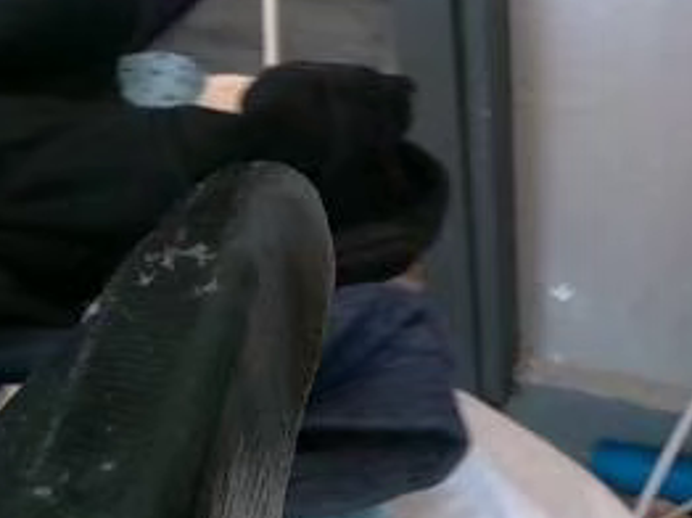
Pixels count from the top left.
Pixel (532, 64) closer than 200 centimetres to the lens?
yes
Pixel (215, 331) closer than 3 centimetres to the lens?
no
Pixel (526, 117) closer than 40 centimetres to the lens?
no
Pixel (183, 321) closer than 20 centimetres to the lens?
yes
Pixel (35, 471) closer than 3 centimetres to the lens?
no
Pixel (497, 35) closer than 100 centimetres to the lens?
yes
